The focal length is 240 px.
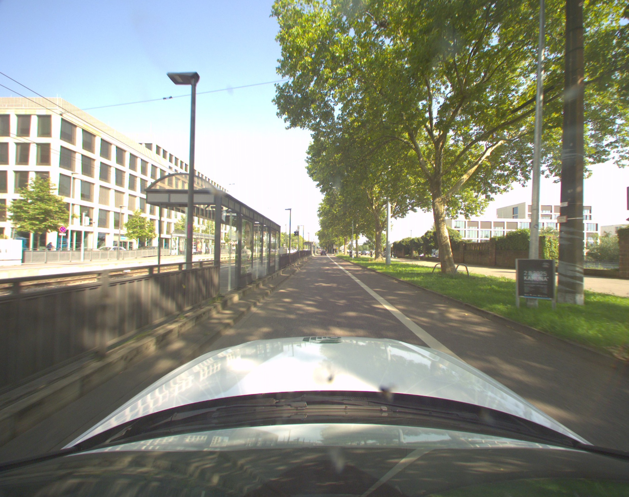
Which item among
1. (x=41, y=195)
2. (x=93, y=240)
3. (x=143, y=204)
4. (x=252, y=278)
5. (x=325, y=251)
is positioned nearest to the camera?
(x=252, y=278)

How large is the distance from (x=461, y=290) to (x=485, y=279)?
188 inches

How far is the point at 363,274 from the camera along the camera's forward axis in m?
13.8

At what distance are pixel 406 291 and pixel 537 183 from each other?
4.55 m

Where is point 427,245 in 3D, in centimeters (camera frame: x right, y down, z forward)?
(1617, -16, 3505)

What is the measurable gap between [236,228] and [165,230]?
186ft

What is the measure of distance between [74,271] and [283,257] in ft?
36.5

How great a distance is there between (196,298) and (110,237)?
157 feet

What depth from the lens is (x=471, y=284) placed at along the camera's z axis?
352 inches

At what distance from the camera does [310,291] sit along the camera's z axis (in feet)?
27.8

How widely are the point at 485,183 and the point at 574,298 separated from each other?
14.6 m

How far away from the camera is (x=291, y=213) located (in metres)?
19.9

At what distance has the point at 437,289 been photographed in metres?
7.90

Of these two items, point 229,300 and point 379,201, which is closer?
point 229,300

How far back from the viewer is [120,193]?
4151cm

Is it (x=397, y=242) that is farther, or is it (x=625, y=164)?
(x=397, y=242)

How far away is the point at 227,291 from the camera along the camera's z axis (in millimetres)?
6307

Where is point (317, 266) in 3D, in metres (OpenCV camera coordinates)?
(-0.17, 1.75, 21.34)

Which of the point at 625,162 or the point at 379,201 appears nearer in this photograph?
the point at 625,162

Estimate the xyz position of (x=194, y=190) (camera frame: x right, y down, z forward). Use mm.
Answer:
(-2767, -1247, 5232)

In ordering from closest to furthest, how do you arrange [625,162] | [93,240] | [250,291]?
[250,291] → [625,162] → [93,240]

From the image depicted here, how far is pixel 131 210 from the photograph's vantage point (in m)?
37.0

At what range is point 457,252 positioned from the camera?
27283 millimetres
